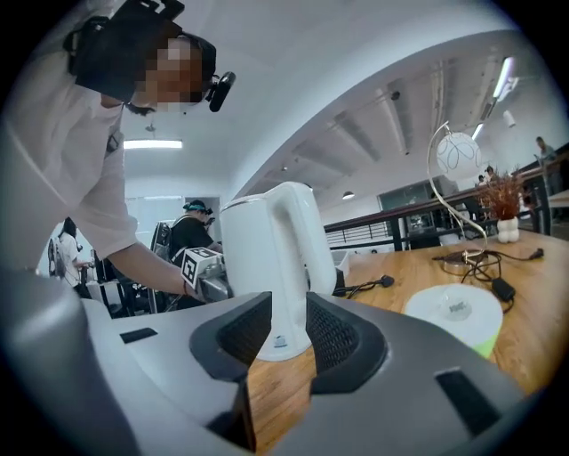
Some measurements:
point [390, 309] range from camera: 22 cm
camera proximity point [226, 293] vs point [210, 134]: Point [226, 293]
point [314, 250] range from camera: 14 cm
point [166, 191] distance from viewpoint: 260 cm
Distance (point [314, 250], point [226, 293]): 15 cm
point [390, 309] distance from point [360, 183]: 680 cm
